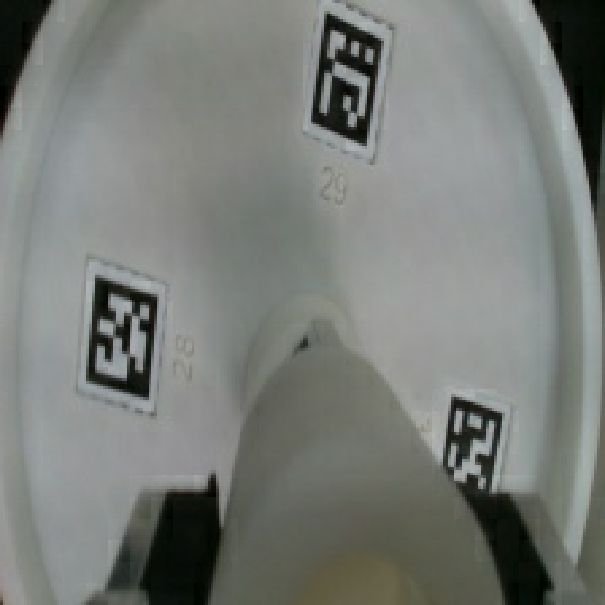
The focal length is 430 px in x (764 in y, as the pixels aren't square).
Q1. How far away does point 422,233 sit from the point where this was shot?
A1. Depth: 15.1 cm.

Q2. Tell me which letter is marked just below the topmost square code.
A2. It's not a letter but the number 29.

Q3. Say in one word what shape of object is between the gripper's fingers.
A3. Cylinder

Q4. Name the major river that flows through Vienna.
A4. The Danube flows through Vienna.

Q5. Give me the depth of the disc at 244,190.
A5. Maybe 14.1 cm.

Q6. Where along the depth axis is point 82,492, counting from the camera?
A6. 14.4 cm, roughly.

Q7. Point 44,239 is how far from the camera?
A7. Roughly 13.5 cm.

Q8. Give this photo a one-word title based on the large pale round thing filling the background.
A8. Disc

